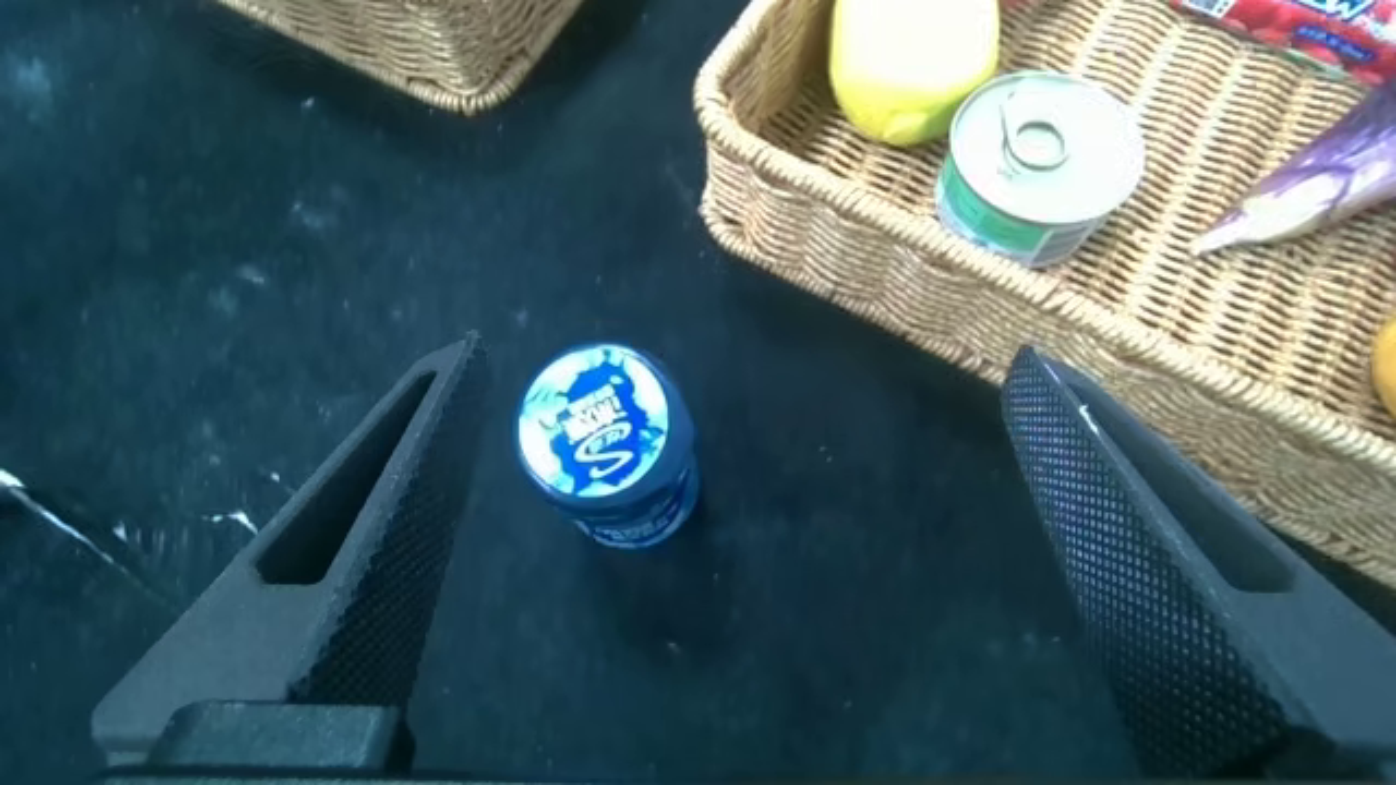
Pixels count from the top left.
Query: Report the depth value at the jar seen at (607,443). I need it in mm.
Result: 188 mm
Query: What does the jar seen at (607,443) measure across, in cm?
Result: 4 cm
